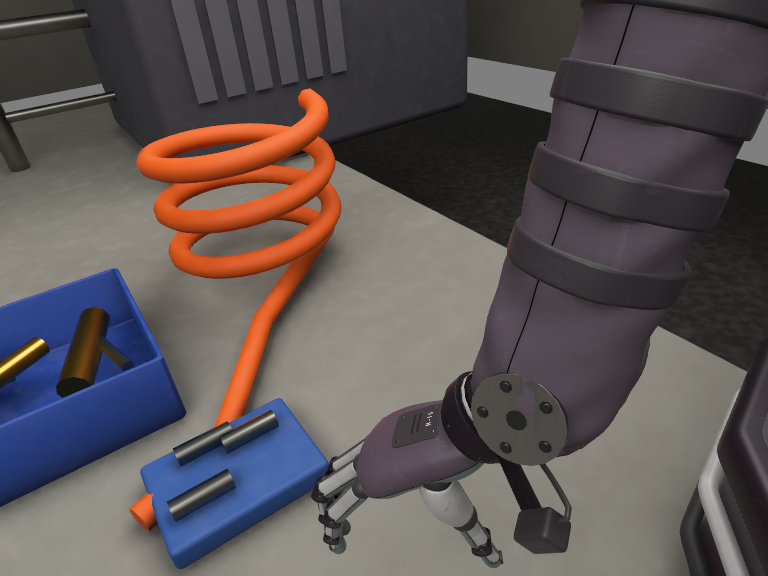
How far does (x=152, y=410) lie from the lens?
0.816 meters

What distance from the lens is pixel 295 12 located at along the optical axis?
1598 mm

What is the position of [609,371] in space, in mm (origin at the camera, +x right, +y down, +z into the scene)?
(96, 36, 224)

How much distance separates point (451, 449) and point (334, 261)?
898mm

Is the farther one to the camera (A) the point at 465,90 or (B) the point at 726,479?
(A) the point at 465,90

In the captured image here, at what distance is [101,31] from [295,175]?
1.065 meters

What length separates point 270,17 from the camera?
1.554 metres

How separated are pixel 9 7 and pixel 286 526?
3.294 metres

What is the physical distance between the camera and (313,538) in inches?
26.38

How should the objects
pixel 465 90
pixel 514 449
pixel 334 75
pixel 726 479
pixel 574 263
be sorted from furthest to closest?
1. pixel 465 90
2. pixel 334 75
3. pixel 726 479
4. pixel 514 449
5. pixel 574 263

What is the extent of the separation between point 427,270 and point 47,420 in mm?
747

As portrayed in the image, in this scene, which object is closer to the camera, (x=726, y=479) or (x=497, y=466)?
(x=726, y=479)

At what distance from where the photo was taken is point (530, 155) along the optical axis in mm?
3665

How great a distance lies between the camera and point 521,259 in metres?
0.225

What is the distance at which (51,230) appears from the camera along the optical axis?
149.2 cm

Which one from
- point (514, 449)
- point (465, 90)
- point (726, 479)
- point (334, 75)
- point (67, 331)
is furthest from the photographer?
point (465, 90)

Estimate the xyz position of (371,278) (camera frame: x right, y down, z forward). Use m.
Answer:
(-0.027, -0.021, 1.158)

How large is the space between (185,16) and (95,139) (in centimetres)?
102.2

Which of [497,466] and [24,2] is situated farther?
[24,2]

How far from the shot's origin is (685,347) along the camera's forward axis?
0.903 m

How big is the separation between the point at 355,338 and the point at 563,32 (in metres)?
2.092

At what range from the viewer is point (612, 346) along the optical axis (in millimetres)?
218

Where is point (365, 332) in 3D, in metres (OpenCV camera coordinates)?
(-0.035, 0.085, 1.004)
